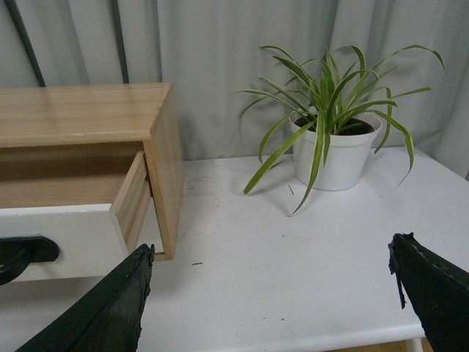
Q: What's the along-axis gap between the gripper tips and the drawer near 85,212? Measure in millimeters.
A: The drawer near 85,212 is 113 mm ahead.
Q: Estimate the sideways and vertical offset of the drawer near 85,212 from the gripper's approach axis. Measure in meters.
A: Move the gripper 0.129 m left and 0.070 m down.
